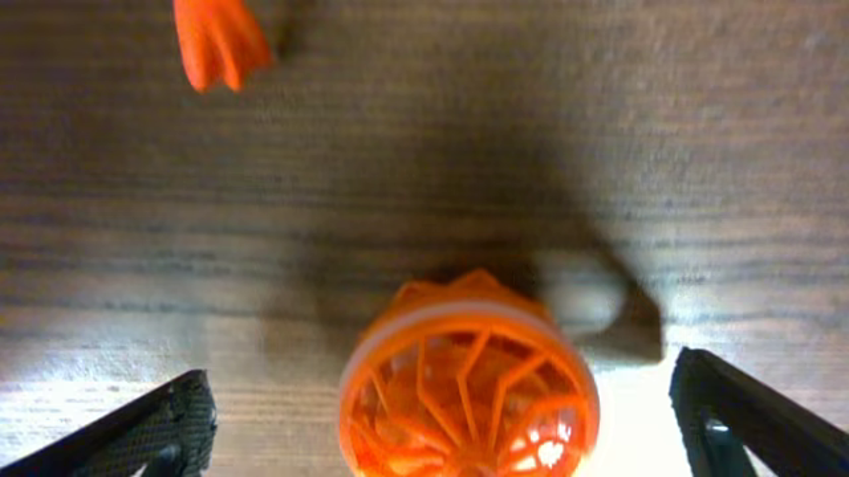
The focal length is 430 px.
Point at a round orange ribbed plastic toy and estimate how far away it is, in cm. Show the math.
Location: (470, 396)
Edge pixels: (344, 373), (589, 373)
Size in pixels = 589 - 344 = 245 px
Physical size ≈ 4.8 cm
Distance from the camera = focal length * physical size / size in pixels = 430 * 4.8 / 245 = 8.4 cm
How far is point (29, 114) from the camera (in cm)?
9.5
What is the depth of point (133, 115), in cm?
9.4
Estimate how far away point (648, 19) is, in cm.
8.7
